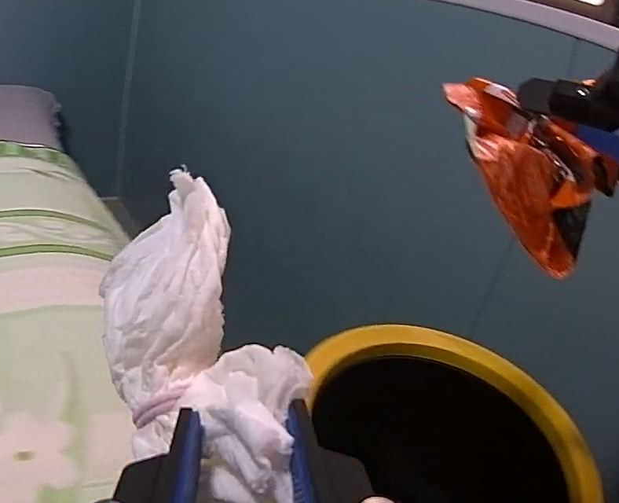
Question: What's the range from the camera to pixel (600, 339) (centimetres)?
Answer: The camera is 42.8 centimeters from pixel (600, 339).

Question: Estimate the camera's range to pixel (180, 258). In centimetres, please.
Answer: Roughly 13.8 centimeters.

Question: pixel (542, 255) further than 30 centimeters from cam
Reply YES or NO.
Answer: NO.

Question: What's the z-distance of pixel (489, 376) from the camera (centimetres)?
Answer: That's 42.5 centimeters.

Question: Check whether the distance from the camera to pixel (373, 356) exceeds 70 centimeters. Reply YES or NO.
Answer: NO.

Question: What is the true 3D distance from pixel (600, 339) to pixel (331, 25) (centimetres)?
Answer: Around 59.3 centimeters, point to point.

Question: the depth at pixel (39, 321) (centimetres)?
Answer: Pixel (39, 321) sits about 34.7 centimeters away.

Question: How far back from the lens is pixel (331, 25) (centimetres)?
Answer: 72.2 centimeters or so.

